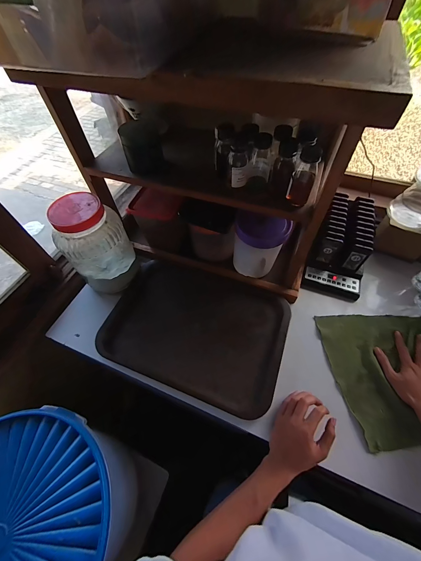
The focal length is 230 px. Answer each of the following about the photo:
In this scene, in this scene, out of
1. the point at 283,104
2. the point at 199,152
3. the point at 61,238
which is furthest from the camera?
the point at 199,152

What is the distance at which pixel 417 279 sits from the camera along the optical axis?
2.077 feet

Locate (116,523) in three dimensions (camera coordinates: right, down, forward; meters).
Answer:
(-0.210, 0.545, 0.525)

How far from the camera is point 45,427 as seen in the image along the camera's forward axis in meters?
0.425

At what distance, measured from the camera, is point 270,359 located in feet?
1.759

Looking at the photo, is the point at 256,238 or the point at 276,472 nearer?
the point at 276,472

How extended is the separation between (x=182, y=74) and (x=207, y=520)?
25.24 inches

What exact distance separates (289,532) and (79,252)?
584 mm

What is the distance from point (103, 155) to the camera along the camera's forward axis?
1.872 ft

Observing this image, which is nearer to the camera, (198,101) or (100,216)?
(198,101)

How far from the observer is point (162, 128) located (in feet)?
1.968

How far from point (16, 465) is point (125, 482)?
279 mm

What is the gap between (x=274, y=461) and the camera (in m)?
0.420

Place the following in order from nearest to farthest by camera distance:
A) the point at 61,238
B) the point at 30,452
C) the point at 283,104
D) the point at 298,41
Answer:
1. the point at 283,104
2. the point at 298,41
3. the point at 30,452
4. the point at 61,238

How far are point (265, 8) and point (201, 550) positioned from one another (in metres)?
0.842

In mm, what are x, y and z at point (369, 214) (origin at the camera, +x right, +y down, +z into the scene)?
(428, -178, 632)

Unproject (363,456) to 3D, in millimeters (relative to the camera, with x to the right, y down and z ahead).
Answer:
(291, 334, 445)

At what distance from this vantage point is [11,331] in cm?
55.6

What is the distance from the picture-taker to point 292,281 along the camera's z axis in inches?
23.26

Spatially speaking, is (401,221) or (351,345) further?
(401,221)

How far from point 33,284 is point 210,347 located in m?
0.479

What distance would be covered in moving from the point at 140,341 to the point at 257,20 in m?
0.658

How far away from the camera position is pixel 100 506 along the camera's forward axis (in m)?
0.356
